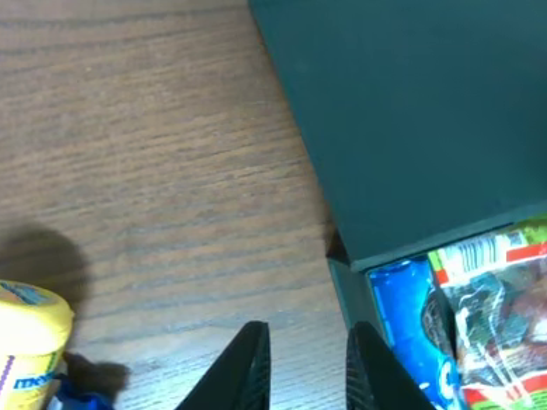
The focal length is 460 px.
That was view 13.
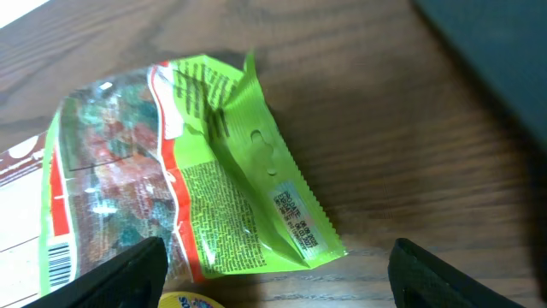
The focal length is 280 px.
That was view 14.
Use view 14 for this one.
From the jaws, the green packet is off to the left as seen in the photo.
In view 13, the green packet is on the right.
